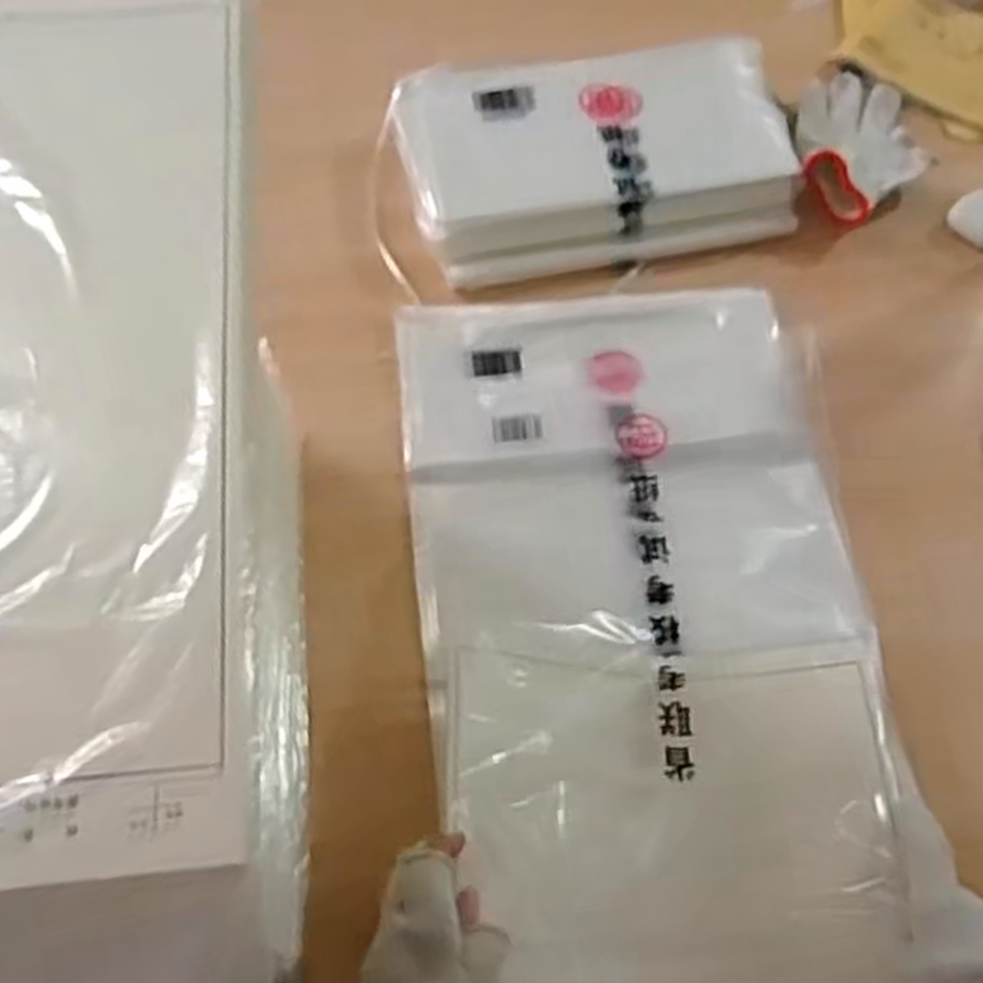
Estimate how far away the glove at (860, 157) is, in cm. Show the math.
Opposite edges: (813, 80), (895, 199)
True span ≈ 12.2 cm
Span in the image = √((895 - 813)² + (199 - 80)²) = 145 px
Focal length ≈ 1050 px
Distance = focal length · true span / span in the image = 1050 · 12.2 / 145 = 88.3 cm
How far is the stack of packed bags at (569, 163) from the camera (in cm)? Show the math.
Opposite edges: (408, 187), (788, 125)
True span ≈ 31.8 cm
Span in the image = √((788 - 408)² + (187 - 125)²) = 385 px
Distance = focal length · true span / span in the image = 1050 · 31.8 / 385 = 86.7 cm
